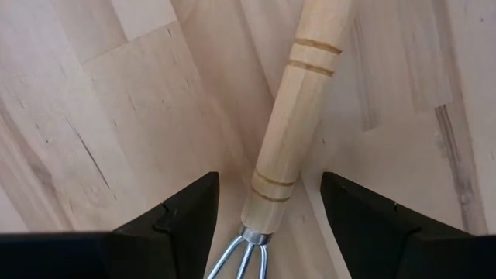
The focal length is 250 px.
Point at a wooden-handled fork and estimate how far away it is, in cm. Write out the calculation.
Pixel: (287, 147)
Endpoints: (265, 134), (307, 148)
Size in the image = √((307 − 265)² + (148 − 134)²) = 44 px
Actual size ≈ 1.7 cm
Distance = focal length × actual size / size in the image = 250 × 1.7 / 44 = 9.7 cm
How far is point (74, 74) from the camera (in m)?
0.105
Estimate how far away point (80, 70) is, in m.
0.104
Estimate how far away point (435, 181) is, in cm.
10.6
